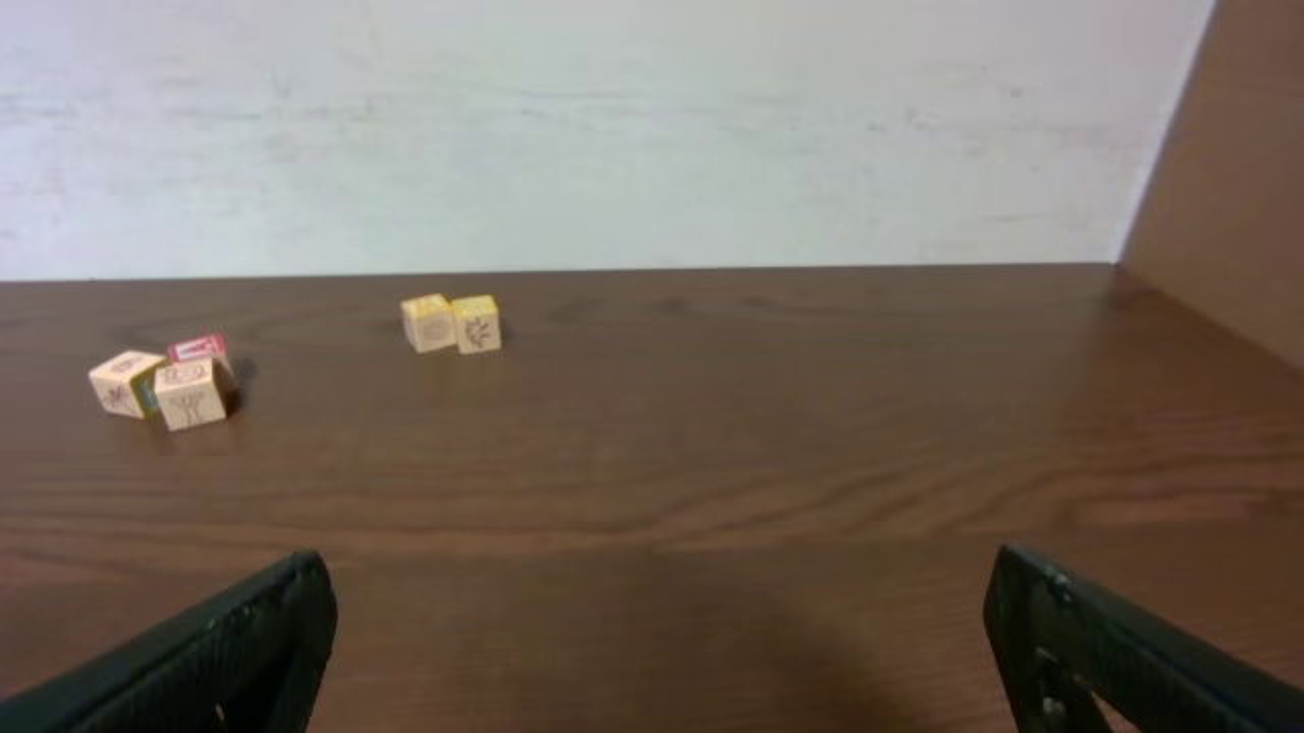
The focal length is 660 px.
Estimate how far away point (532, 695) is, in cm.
25.3
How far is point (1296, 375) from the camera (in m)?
0.466
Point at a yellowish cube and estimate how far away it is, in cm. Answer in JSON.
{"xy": [473, 308], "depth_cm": 46.3}
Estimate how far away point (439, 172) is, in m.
0.547
